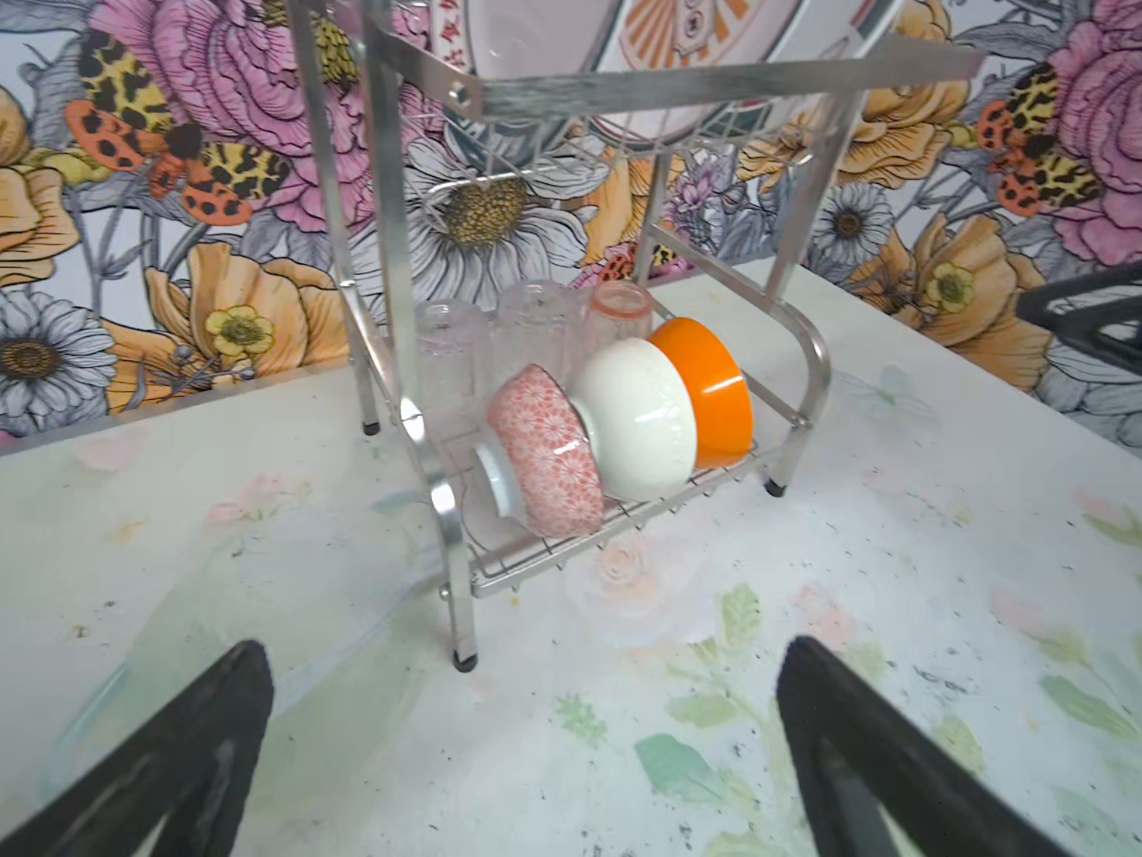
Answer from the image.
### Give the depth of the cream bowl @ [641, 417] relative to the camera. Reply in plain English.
The depth of the cream bowl @ [641, 417] is 33.9cm.

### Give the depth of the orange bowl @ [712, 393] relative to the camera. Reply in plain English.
The depth of the orange bowl @ [712, 393] is 36.2cm.

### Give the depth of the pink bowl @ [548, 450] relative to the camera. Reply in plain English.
The depth of the pink bowl @ [548, 450] is 31.2cm.

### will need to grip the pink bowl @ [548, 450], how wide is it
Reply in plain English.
The pink bowl @ [548, 450] has a width of 5.0cm.

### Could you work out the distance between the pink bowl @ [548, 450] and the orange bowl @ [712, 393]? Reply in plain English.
Measured point to point, the pink bowl @ [548, 450] and the orange bowl @ [712, 393] are 13.0cm apart.

